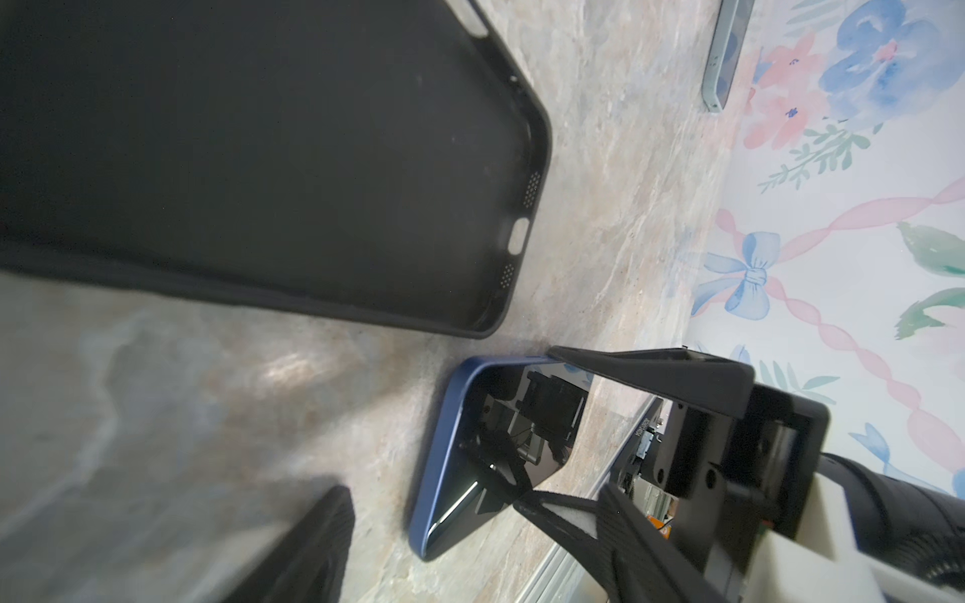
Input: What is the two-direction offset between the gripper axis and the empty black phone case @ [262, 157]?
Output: left: 1.5 in, up: 3.3 in
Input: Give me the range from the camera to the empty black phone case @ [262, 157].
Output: approx. 2.4 in
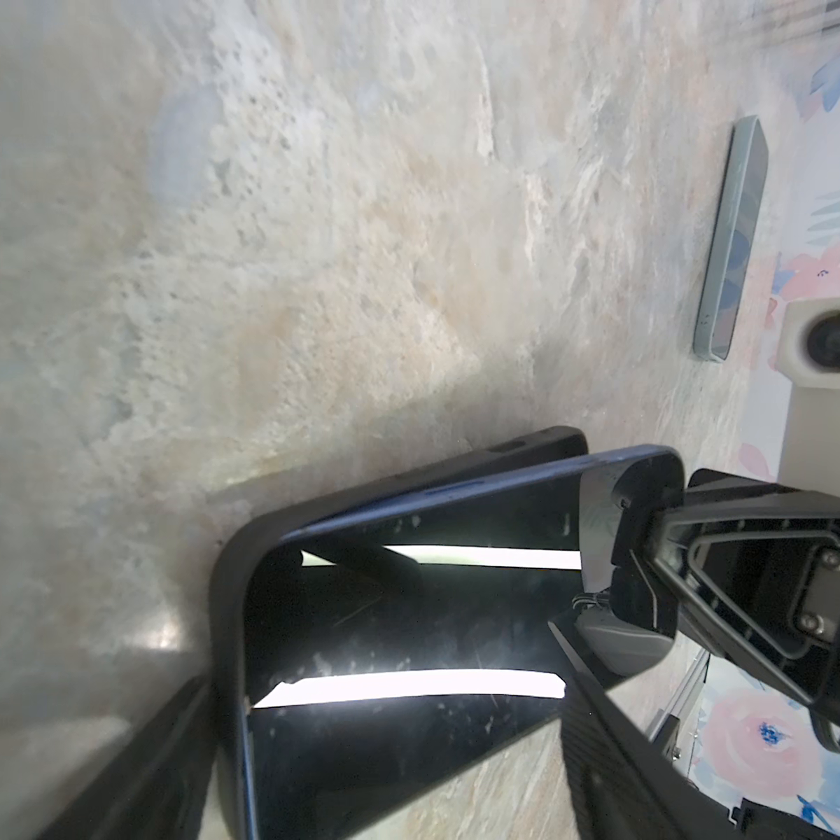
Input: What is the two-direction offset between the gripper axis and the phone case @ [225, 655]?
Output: left: 1.2 in, up: 0.5 in
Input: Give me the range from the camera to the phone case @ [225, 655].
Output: approx. 3.5 in
